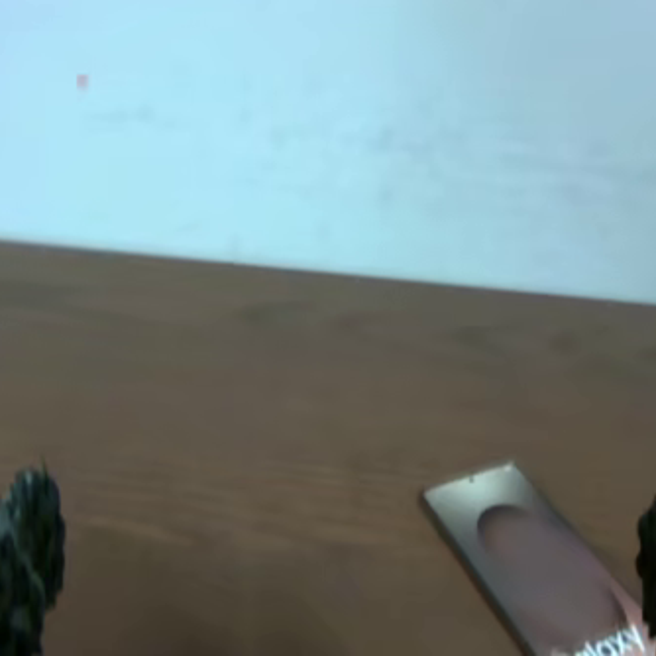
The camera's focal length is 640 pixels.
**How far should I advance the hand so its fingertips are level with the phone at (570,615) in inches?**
6.3

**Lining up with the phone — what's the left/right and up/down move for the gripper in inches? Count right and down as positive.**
+4.3, +9.0

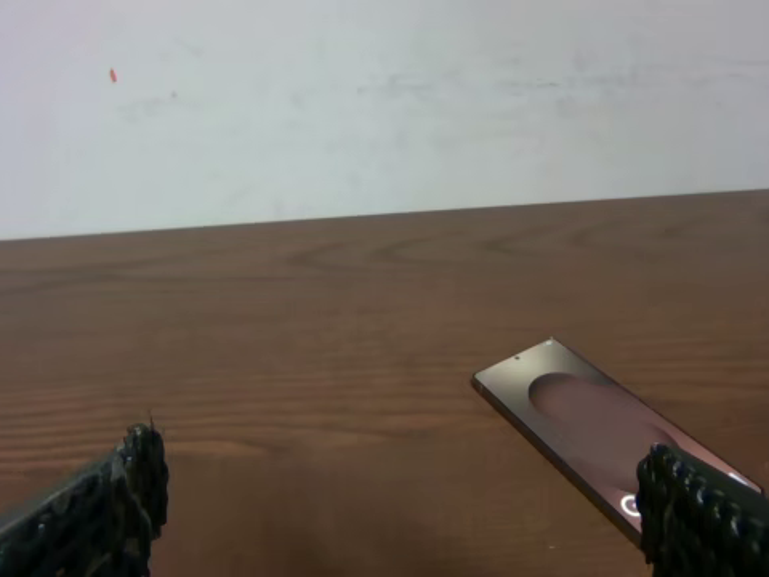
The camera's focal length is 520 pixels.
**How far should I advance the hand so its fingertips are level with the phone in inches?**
7.0

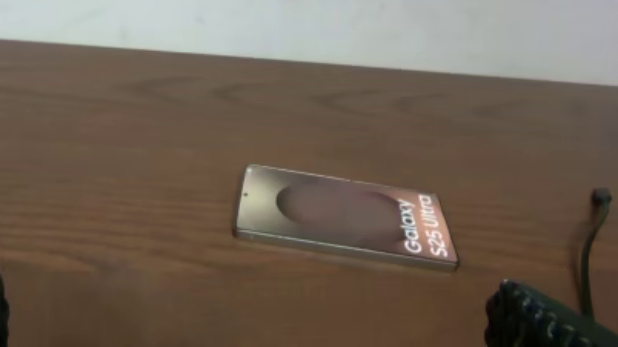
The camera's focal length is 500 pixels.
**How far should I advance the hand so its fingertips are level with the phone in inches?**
9.3

